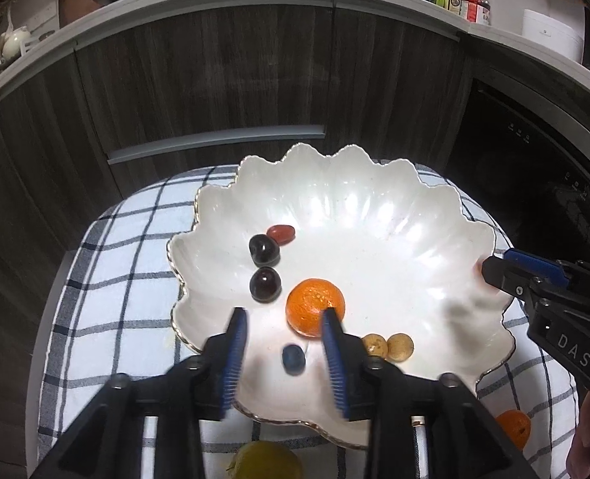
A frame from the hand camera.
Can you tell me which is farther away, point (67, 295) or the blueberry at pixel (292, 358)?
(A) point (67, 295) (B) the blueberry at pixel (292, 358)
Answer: A
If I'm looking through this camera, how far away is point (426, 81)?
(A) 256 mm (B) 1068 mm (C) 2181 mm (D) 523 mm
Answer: D
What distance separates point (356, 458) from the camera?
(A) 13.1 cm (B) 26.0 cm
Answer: A
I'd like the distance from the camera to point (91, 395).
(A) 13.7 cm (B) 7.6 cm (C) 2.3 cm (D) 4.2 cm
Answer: A
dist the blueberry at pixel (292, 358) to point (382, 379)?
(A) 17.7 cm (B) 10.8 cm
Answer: B
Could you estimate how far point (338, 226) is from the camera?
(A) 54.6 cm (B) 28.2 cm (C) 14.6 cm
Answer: B
